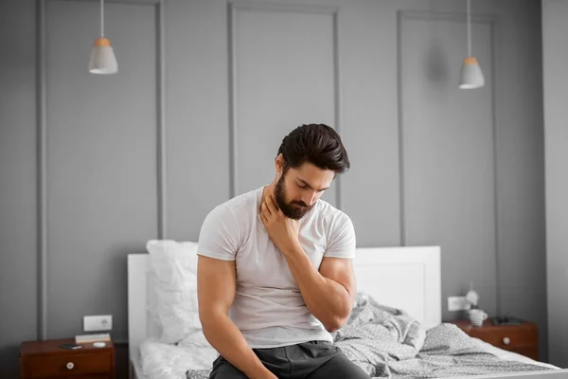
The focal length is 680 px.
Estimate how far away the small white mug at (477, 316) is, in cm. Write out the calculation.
Opposite edges: (468, 316), (488, 316)
Real size: about 11.6 cm
Apparent size = 488 - 468 = 20 px
Distance from the camera = focal length * real size / apparent size = 680 * 11.6 / 20 = 394.4 cm
